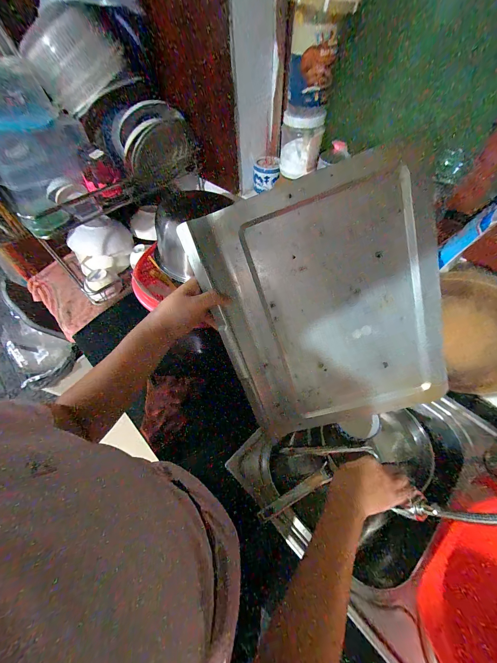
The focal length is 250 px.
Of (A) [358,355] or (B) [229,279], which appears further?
(A) [358,355]

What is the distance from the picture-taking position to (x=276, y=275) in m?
0.368

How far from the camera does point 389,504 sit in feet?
1.220

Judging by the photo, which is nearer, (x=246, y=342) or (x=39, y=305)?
(x=246, y=342)

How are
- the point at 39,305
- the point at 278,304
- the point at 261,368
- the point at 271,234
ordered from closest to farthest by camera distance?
1. the point at 271,234
2. the point at 278,304
3. the point at 261,368
4. the point at 39,305

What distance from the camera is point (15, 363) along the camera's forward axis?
1.070 metres

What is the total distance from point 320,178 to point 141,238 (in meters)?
0.814

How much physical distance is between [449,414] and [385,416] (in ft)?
0.432

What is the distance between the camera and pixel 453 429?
1.827 ft

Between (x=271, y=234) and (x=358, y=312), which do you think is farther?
(x=358, y=312)

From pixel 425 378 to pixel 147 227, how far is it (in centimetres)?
93.5

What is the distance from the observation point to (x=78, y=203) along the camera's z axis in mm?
614

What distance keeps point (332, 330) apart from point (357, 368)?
0.081 meters

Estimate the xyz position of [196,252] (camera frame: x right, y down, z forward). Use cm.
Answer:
(-7.3, -11.0, 34.2)

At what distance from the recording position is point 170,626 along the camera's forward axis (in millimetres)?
294

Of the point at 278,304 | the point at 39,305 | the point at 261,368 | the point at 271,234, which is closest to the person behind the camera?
the point at 271,234

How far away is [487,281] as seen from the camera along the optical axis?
1.334 feet

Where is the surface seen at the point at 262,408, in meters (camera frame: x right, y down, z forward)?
(0.025, 0.139, 0.446)

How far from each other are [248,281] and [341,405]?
0.279 m

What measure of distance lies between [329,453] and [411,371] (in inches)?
11.21

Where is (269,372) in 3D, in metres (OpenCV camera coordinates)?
(0.036, 0.070, 0.426)

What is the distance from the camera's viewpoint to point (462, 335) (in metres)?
0.461

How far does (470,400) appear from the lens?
576mm
